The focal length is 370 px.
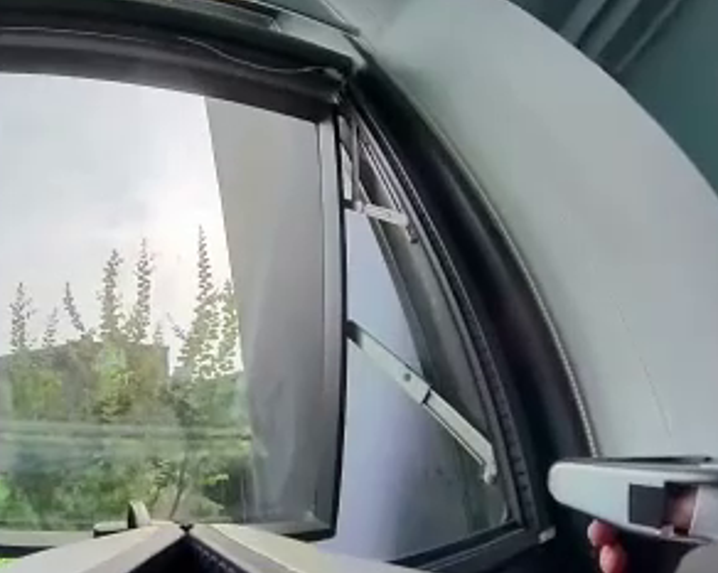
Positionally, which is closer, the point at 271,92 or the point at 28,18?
the point at 28,18

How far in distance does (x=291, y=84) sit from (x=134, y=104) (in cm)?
27.8

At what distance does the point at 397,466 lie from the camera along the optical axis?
0.593 metres

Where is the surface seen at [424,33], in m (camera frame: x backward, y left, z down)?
(-0.636, -0.140, -0.430)

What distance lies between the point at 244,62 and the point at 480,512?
0.726 metres

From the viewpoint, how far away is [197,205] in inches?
21.88

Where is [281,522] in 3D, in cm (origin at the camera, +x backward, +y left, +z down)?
(-54.1, 10.1, 38.9)

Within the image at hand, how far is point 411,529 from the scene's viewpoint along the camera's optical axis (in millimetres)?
559

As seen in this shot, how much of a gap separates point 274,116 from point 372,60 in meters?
0.222

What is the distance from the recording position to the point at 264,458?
1.784 ft

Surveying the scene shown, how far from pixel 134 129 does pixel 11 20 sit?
0.888 feet

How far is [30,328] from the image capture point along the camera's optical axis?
1.177 feet

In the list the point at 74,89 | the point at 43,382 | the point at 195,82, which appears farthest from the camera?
the point at 195,82

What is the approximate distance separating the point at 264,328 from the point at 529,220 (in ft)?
1.303

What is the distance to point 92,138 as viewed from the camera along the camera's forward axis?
46.8 cm

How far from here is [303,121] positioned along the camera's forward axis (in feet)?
2.387

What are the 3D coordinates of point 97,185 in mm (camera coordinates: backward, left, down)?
(-459, 372, -170)

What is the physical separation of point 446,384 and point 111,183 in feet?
1.817

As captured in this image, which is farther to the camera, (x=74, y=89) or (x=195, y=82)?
(x=195, y=82)

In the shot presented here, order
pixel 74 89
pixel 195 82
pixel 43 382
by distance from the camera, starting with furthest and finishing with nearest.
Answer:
pixel 195 82 → pixel 74 89 → pixel 43 382

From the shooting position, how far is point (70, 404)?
373 mm

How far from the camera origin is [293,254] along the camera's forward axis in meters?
0.649
